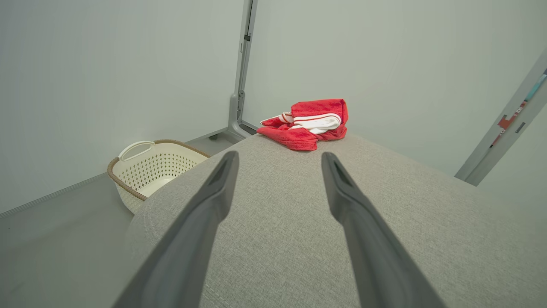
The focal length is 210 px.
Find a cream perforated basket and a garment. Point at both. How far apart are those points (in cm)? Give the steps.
Cream perforated basket: at (141, 172), depth ≈ 70.0 cm
Garment: at (316, 119), depth ≈ 46.0 cm
Difference across the image ≈ 56.8 cm
Depth difference = 70.0 - 46.0 = 24.0 cm
Distance = sqrt(difference across the image^2 + depth difference^2) = sqrt(56.8^2 + 24.0^2) = 61.7 cm
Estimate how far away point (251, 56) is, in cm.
99.4
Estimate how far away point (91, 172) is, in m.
0.599
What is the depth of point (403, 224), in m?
0.288
